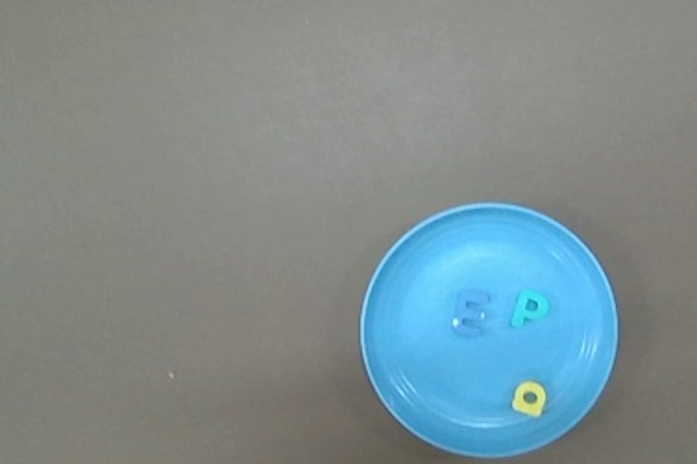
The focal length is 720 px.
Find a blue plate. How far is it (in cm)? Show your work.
Position in the image: (490, 305)
Edges: (361, 329), (616, 329)
Size in the image = 616 − 361 = 255 px
True size ≈ 19.7 cm
Distance from the camera = focal length × true size ÷ size in the image = 720 × 19.7 ÷ 255 = 55.6 cm
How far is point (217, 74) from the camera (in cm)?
56.2
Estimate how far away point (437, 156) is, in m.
0.566
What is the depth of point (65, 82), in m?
0.561
